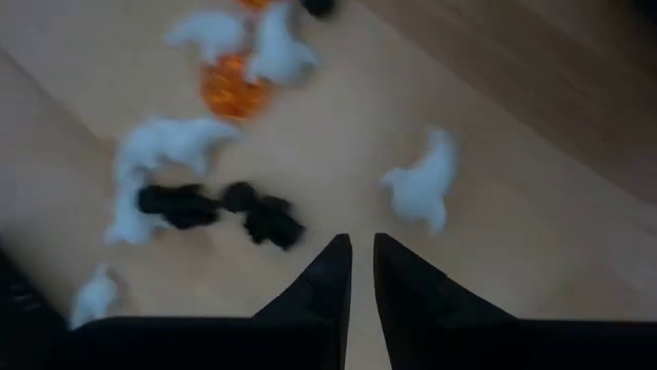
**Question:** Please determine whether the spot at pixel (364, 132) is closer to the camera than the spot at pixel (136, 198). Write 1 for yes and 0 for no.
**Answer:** 1

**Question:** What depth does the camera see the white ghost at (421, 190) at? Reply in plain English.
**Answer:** Along the camera's viewing axis, the white ghost at (421, 190) is 4.5in out.

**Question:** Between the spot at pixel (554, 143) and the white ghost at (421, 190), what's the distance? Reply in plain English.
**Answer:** Measured point to point, the spot at pixel (554, 143) and the white ghost at (421, 190) are 1.7in apart.

